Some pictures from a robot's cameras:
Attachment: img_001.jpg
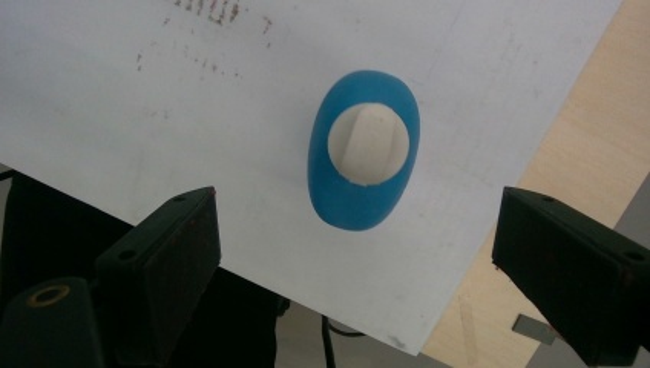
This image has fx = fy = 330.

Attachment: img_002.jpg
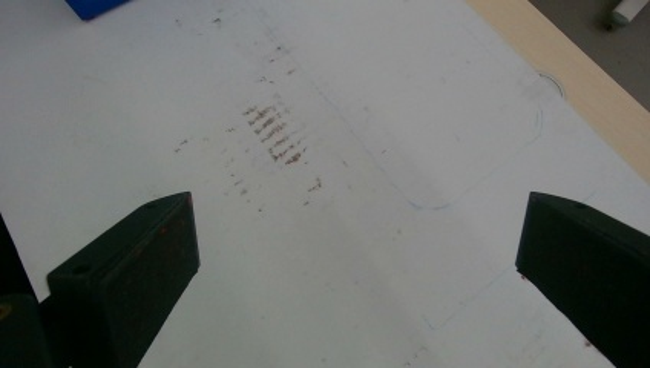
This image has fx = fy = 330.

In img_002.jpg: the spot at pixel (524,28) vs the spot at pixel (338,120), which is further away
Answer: That would be the spot at pixel (524,28).
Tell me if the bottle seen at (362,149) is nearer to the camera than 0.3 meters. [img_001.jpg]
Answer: yes
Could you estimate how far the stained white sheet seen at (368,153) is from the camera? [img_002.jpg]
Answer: It's about 0.316 meters away.
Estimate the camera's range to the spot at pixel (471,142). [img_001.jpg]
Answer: I'd say 0.316 meters.
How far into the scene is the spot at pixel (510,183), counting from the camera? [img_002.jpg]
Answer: 0.312 meters.
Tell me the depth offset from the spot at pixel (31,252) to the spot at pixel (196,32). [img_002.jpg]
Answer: The spot at pixel (196,32) sits 0.071 meters further back.
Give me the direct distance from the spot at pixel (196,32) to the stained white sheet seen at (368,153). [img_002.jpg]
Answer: Looks like 0.223 meters.
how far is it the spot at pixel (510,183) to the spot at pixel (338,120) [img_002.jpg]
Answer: Around 0.175 meters.
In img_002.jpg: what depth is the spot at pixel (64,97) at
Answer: That's 0.323 meters.
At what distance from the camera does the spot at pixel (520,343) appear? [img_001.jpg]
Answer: That's 0.355 meters.
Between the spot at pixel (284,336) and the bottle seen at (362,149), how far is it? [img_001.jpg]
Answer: I get 1.162 meters.
